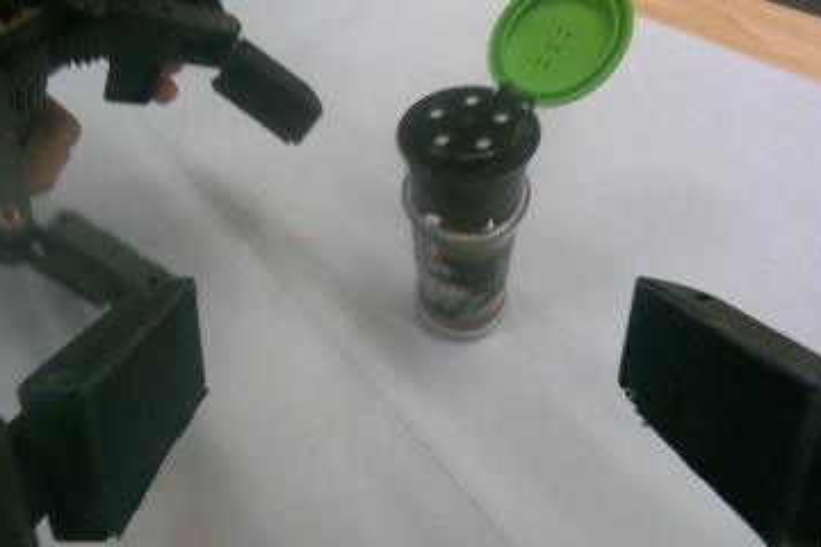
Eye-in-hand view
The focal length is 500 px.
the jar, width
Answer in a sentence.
The true width of the jar is 0.037 meters.
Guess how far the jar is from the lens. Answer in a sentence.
The camera depth at the jar is 0.154 meters.
